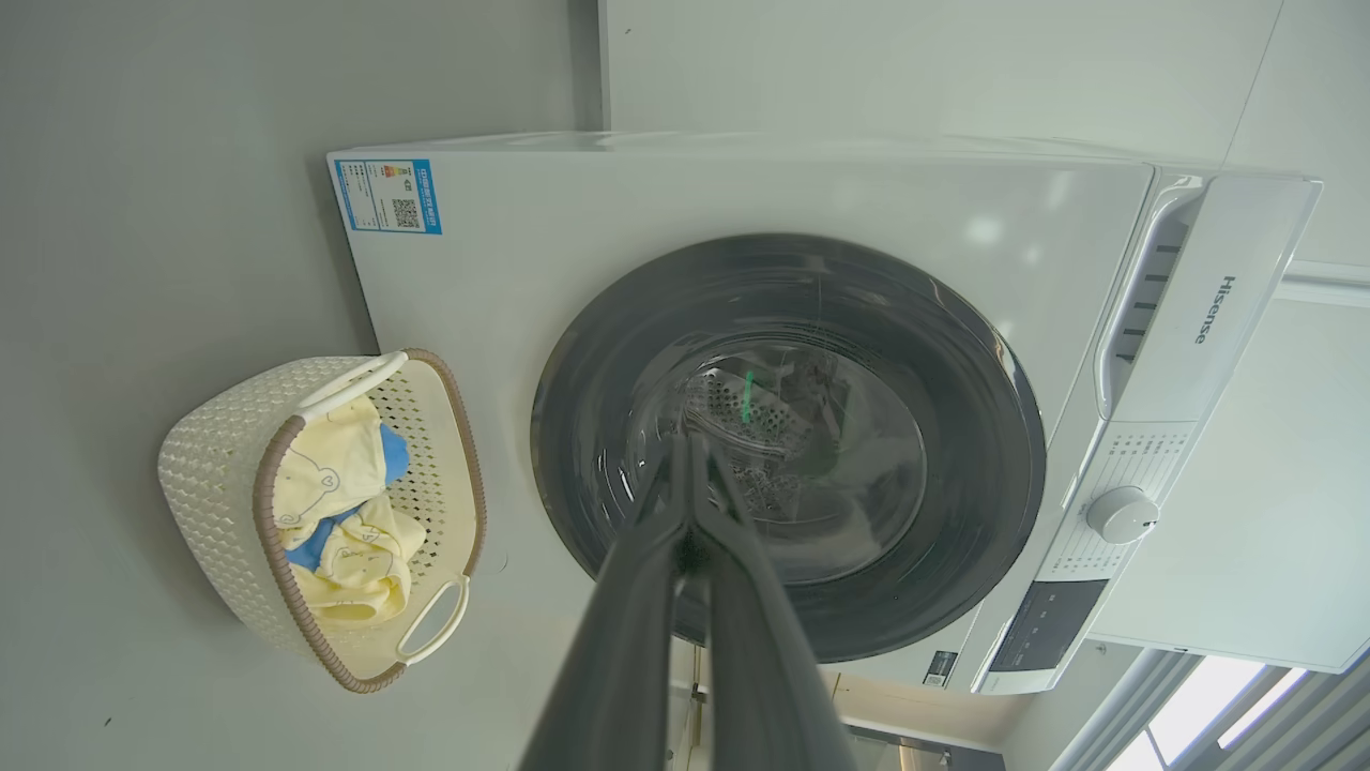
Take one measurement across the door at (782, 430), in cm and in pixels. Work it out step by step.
Actual size: about 47.7 cm
Endpoints: (556, 346), (1030, 524)
Size in pixels = sqrt((1030 - 556)^2 + (524 - 346)^2) = 506 px
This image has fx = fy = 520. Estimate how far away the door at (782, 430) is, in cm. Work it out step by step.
Distance from the camera = focal length * actual size / size in pixels = 520 * 47.7 / 506 = 49.0 cm
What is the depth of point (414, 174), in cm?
48.0
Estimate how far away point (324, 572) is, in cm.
48.4
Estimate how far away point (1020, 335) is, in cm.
43.8
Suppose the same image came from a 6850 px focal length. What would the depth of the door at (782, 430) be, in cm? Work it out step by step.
Distance from the camera = focal length * actual size / size in pixels = 6850 * 47.7 / 506 = 645.7 cm
